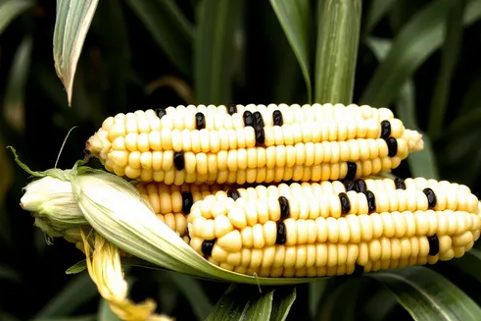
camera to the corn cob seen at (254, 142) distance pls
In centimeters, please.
Its depth is about 51.1 cm.
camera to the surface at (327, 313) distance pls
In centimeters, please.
Its depth is about 63.9 cm.
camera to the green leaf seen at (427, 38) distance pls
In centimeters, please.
Its depth is about 69.0 cm.
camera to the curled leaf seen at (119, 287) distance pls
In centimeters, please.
Its depth is about 48.6 cm.
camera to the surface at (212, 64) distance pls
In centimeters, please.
Its depth is about 70.6 cm.
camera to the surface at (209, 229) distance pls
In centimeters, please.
Its depth is about 49.1 cm.
